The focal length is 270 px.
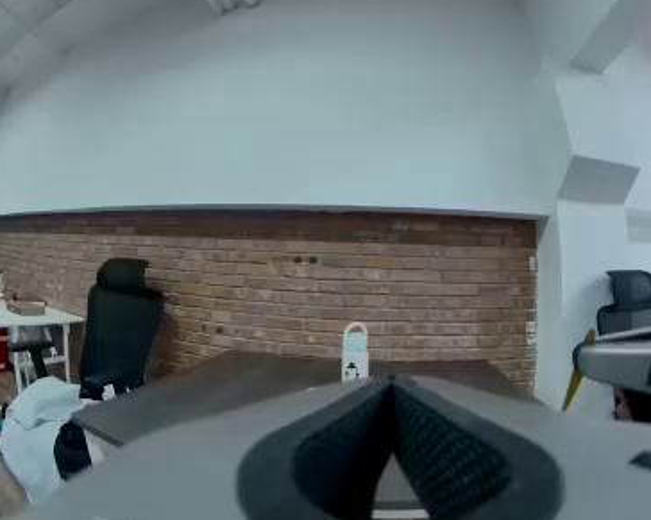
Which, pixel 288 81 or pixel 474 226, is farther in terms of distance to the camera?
pixel 288 81

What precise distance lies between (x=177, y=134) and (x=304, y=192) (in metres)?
0.832

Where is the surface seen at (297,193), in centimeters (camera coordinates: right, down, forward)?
(-12.4, -28.2, 116.0)

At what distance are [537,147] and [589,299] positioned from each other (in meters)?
0.750

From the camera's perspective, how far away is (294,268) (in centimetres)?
127.8

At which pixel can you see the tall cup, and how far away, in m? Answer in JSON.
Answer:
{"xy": [355, 354], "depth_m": 0.849}

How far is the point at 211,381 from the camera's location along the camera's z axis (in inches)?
34.53

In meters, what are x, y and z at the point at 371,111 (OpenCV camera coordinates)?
(0.186, -0.686, 1.128)

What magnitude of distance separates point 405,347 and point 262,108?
1330 millimetres

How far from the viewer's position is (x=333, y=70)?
47.03 inches

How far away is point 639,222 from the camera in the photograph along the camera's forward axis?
753 mm

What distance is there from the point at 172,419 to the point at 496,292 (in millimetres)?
1262

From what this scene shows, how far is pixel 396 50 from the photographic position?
1138mm

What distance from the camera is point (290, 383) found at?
907 mm

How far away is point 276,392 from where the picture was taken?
825 millimetres

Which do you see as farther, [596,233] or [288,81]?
[288,81]

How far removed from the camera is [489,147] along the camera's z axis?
99.4 cm
